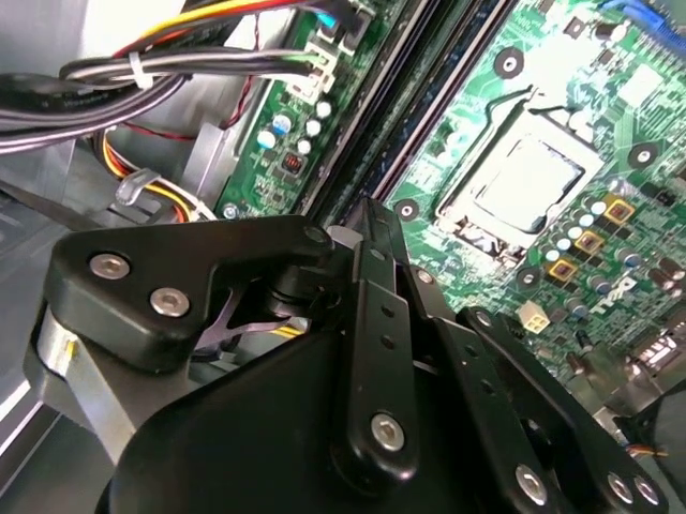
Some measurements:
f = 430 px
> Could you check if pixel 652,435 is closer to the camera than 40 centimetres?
yes
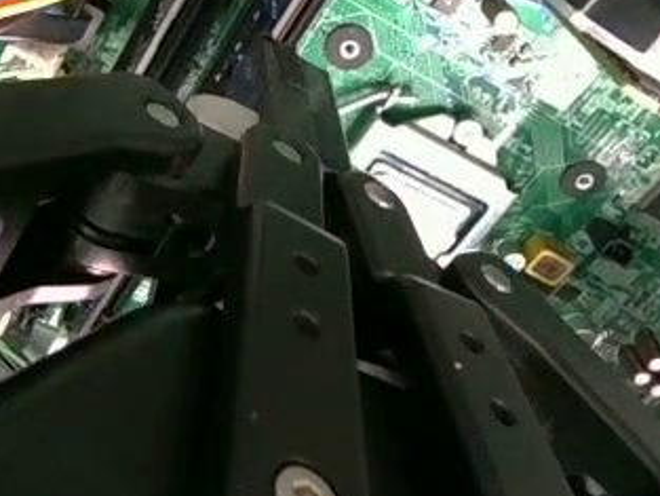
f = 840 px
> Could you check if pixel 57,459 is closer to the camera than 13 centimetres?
yes
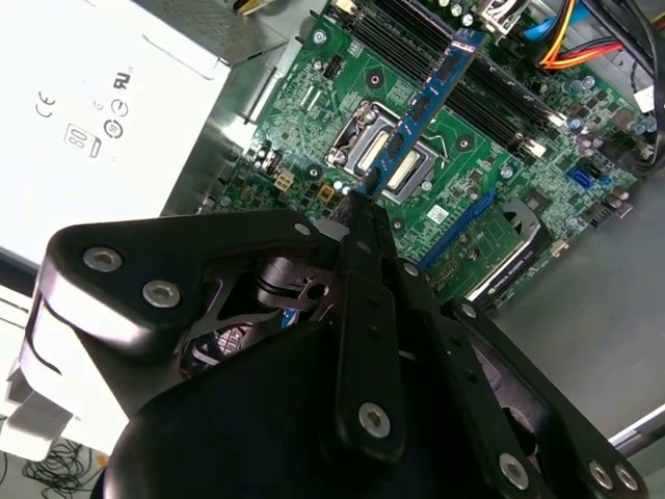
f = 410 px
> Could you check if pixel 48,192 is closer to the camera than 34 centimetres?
yes
